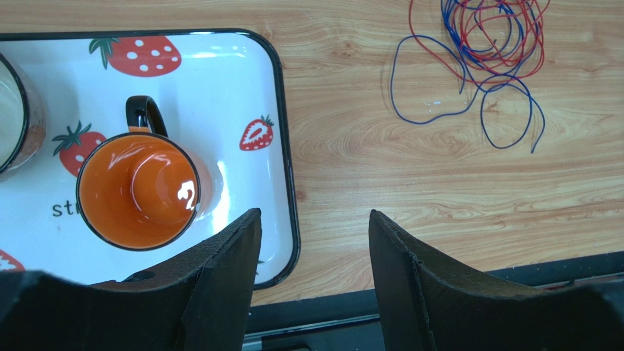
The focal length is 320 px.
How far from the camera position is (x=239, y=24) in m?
0.334

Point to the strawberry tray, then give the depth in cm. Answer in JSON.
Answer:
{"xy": [285, 146], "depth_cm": 33.1}

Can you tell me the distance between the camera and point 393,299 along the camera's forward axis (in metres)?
0.101

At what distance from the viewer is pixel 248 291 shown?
0.121 m

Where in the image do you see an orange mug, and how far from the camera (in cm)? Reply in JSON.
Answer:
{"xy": [139, 190], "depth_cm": 30.6}

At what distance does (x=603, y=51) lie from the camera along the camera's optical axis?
42.3 cm

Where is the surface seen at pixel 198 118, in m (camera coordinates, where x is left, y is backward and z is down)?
(0.121, -0.323, -0.062)

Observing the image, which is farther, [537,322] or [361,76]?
[361,76]

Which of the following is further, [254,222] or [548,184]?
[548,184]

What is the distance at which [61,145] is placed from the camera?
0.301m

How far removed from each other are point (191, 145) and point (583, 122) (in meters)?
0.496

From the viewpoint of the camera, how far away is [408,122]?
37.1 centimetres

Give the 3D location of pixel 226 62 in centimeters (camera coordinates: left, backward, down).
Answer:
(9.3, -32.6, -12.0)

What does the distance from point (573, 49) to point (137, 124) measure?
523 mm

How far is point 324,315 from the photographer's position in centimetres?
35.9

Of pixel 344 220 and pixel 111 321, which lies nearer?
pixel 111 321

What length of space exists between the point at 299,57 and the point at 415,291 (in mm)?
315

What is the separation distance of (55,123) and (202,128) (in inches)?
5.31

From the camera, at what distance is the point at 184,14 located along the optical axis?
32.3 centimetres
